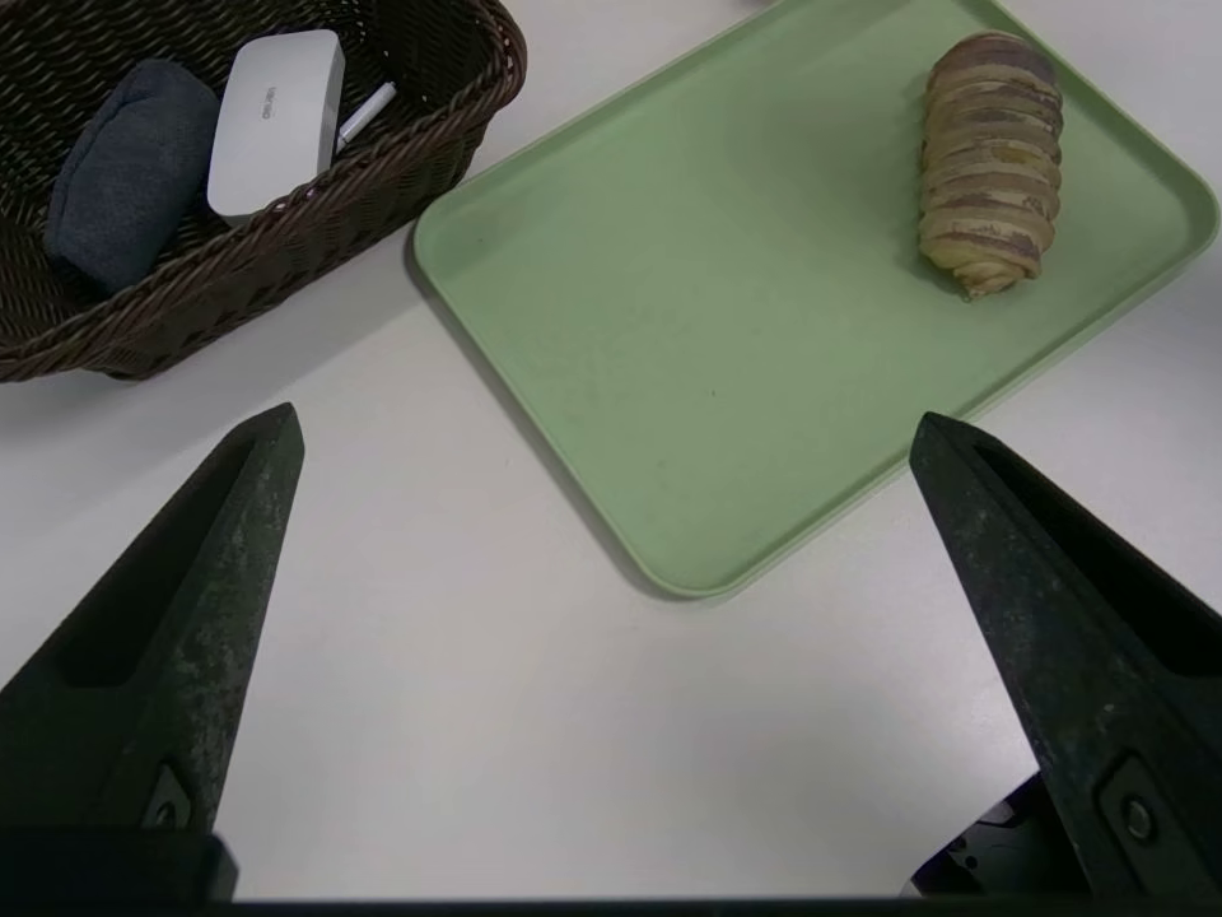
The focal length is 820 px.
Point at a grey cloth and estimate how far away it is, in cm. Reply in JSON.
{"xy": [133, 173], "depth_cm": 42.2}
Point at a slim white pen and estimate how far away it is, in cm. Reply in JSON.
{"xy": [382, 97], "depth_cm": 47.9}
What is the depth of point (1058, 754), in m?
0.089
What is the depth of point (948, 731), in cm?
37.2
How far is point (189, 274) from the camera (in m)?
0.355
